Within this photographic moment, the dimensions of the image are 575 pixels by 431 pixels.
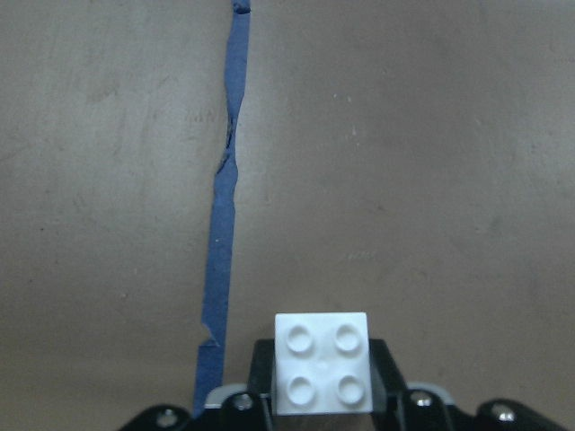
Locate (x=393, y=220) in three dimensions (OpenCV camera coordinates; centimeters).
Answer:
(4.4, 0.2, 17.5)

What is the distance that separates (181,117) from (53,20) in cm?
8.3

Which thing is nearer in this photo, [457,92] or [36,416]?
[36,416]

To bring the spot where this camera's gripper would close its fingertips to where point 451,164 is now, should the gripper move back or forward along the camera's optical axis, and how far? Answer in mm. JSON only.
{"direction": "forward", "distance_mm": 23}

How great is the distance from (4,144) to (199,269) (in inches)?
4.07

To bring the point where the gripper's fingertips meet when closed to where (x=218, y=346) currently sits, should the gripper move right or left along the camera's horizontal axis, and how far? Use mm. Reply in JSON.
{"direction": "left", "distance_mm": 39}

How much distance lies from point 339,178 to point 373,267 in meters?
0.040

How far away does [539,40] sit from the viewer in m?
0.204

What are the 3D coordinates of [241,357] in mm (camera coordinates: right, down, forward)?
(-18, 54, 158)

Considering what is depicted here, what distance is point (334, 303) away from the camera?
0.164m

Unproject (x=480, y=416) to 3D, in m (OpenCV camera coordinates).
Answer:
(0.050, 0.053, 0.109)

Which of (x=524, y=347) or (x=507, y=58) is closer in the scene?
(x=524, y=347)

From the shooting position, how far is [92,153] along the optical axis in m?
0.180

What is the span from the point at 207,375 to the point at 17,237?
9.5cm

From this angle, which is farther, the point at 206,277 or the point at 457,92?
the point at 457,92

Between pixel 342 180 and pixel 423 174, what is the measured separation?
0.116 feet

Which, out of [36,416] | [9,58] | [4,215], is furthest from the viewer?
[9,58]

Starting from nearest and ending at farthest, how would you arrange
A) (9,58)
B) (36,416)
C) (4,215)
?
(36,416)
(4,215)
(9,58)

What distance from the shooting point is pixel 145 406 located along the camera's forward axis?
152 millimetres

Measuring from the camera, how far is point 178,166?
0.588 feet

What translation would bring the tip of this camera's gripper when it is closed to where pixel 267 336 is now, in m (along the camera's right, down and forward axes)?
(-0.020, -0.011, 0.000)

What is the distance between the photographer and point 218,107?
0.188 metres

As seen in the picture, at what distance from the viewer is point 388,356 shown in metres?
0.143

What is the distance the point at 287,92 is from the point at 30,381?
15.6cm

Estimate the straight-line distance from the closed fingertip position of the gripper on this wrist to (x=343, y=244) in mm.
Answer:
48

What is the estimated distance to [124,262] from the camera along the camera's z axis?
0.167 meters

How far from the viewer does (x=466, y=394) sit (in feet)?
0.512
